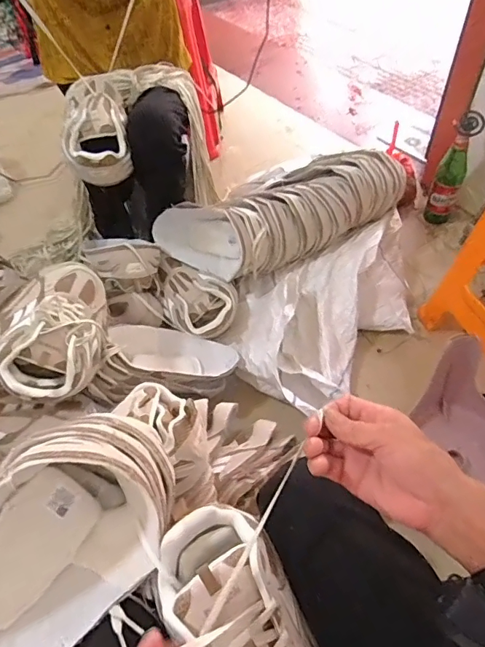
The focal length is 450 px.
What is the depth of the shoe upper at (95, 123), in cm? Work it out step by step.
Opposite edges: (87, 76), (102, 187)
Physical span ~ 23.2 cm
Apparent span = sqrt((102 - 87)**2 + (187 - 76)**2) = 112 px
Distance from the camera = focal length * physical span / apparent span = 450 * 23.2 / 112 = 93.2 cm
